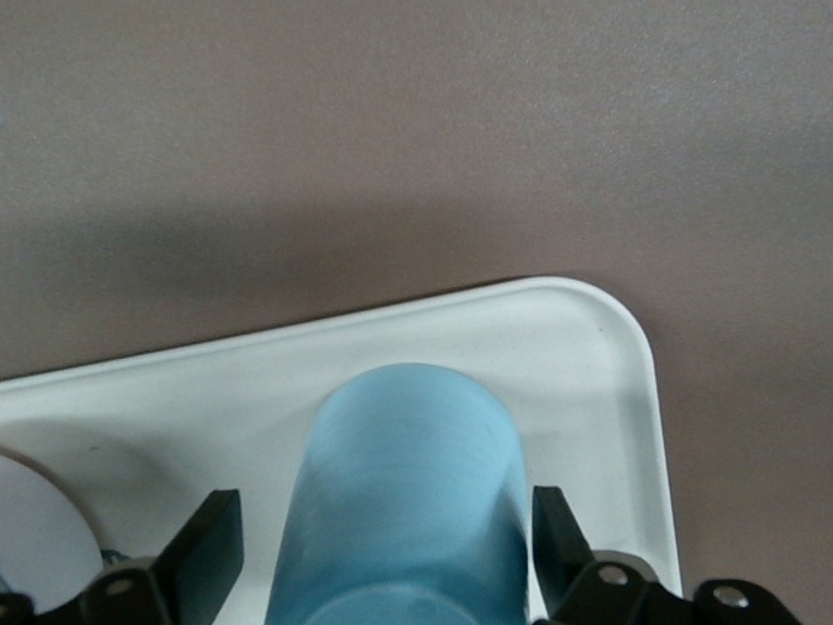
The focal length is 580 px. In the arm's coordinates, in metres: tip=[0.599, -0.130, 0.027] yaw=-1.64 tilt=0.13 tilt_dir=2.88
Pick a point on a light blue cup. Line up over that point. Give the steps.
Light blue cup: at (413, 497)
Spot straight below the gripper: (396, 449)
Error right in the image ~ 0.009 m
Error up in the image ~ 0.026 m, ignoring height (the point only appears below the landing spot because of the viewpoint)
Image right, in the arm's axes = (cos(yaw), sin(yaw)) = (cos(-1.64), sin(-1.64)) = (-0.069, -0.998)
Image up, in the arm's axes = (-sin(yaw), cos(yaw)) = (0.998, -0.069)
Move = error right * image right + error up * image up = 0.009 * (-0.069, -0.998) + 0.026 * (0.998, -0.069) = (0.025, -0.011) m
New position = tip + move = (0.599, -0.130) + (0.025, -0.011) = (0.624, -0.141) m
Distance to move = sqrt(0.025**2 + (-0.011)**2) = 0.027 m
Lined up before moving (within 0.02 m)? 0.027 >= 0.02, so no
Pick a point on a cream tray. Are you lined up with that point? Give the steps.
Cream tray: at (598, 356)
Spot straight below the gripper: (396, 449)
Error right in the image ~ 0.067 m
Error up in the image ~ 0.033 m
Image right, in the arm's axes = (cos(yaw), sin(yaw)) = (cos(-1.64), sin(-1.64)) = (-0.069, -0.998)
Image up, in the arm's axes = (-sin(yaw), cos(yaw)) = (0.998, -0.069)
Move = error right * image right + error up * image up = 0.067 * (-0.069, -0.998) + 0.033 * (0.998, -0.069) = (0.028, -0.069) m
New position = tip + move = (0.599, -0.130) + (0.028, -0.069) = (0.627, -0.199) m
Distance to move = sqrt(0.028**2 + (-0.069)**2) = 0.074 m
Lined up (within 0.02 m)? 0.074 >= 0.02, so no
